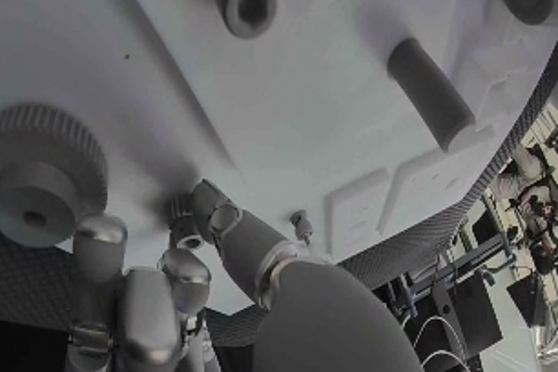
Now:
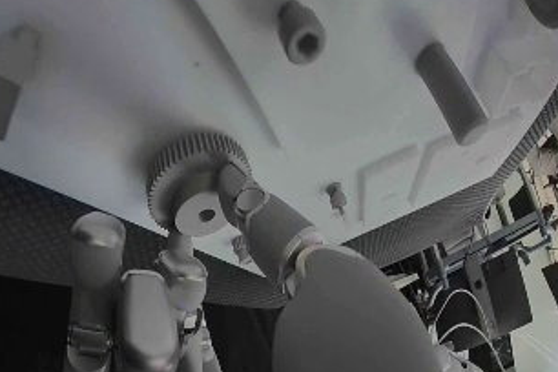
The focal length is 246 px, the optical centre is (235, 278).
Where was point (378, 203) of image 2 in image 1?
[346, 232]
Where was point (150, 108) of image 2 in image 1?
[75, 113]
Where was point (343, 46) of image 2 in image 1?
[304, 33]
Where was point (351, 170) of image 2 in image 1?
[316, 196]
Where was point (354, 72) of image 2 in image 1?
[318, 68]
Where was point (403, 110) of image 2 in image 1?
[375, 122]
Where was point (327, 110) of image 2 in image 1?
[286, 117]
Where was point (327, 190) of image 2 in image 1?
[291, 219]
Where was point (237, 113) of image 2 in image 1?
[180, 122]
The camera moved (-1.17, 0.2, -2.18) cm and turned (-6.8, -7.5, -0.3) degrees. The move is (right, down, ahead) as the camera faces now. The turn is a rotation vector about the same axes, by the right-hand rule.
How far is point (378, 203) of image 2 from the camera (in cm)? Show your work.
Match in image 1: (346, 232)
Lens distortion: too large to triangulate
Depth ~ 22.0 cm
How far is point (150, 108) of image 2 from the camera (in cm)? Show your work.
Match in image 1: (75, 113)
Lens distortion: too large to triangulate
Depth ~ 9.3 cm
